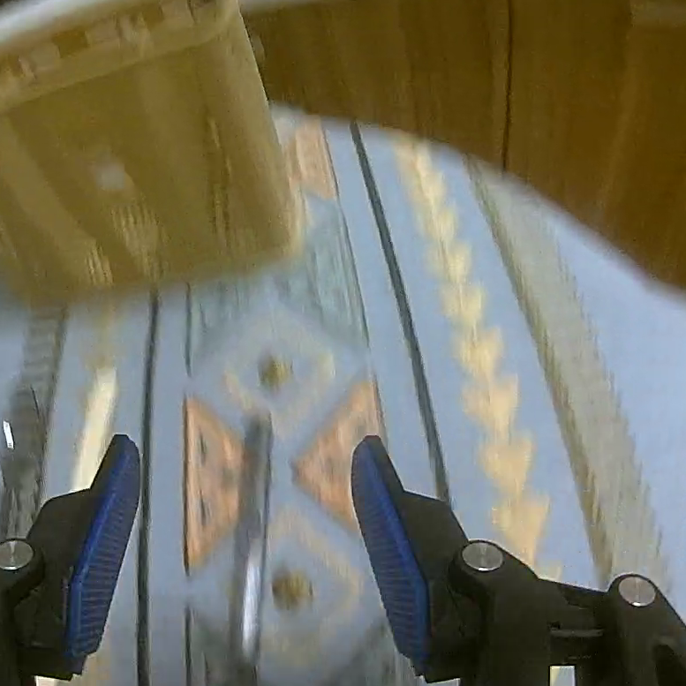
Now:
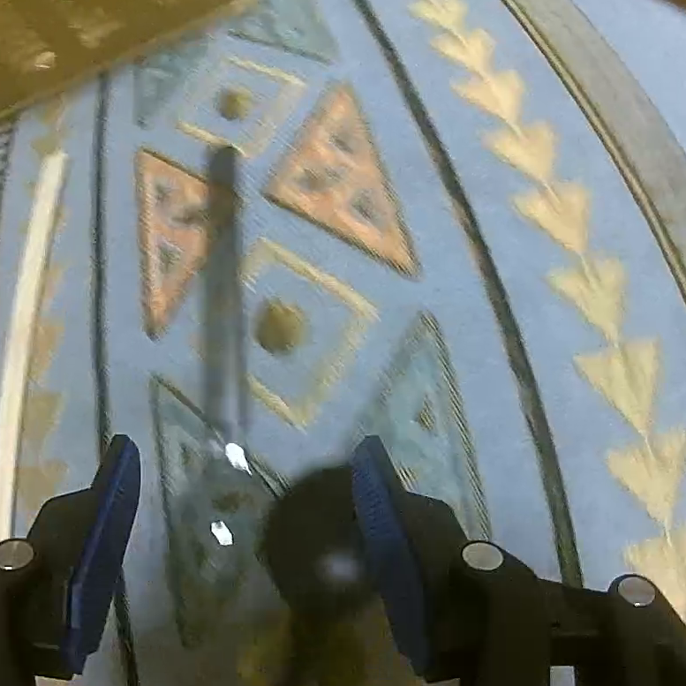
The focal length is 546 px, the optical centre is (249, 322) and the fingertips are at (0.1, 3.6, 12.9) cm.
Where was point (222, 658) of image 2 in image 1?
out of view
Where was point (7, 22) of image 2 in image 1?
[67, 227]
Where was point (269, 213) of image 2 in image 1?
[292, 492]
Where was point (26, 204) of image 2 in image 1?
[77, 416]
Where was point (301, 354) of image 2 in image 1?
[303, 617]
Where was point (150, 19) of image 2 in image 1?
[202, 252]
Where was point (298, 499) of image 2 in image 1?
out of view
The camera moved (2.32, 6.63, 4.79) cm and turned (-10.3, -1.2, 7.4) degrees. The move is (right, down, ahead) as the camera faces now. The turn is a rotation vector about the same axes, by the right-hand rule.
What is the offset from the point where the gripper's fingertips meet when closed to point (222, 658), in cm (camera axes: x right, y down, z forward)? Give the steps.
In image 1: out of view, so can't triangulate
Depth by eye ~ 13.7 cm
Right of the camera ~ -0.8 cm
Down from the camera ~ 9.8 cm
Offset = (right, down, depth) - fingertips = (-0.8, 9.8, 13.7) - (0.1, 3.6, 12.9) = (-0.9, 6.2, 0.8) cm
Between the fingers? no
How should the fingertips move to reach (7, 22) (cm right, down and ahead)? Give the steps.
In image 1: (67, 227)
Lens distortion: too large to triangulate
Depth by eye ~ 21.9 cm
Right of the camera ~ -11.9 cm
Down from the camera ~ -14.7 cm
Offset = (right, down, depth) - fingertips = (-11.9, -14.7, 21.9) - (0.1, 3.6, 12.9) = (-12.0, -18.3, 9.0) cm
Between the fingers? no
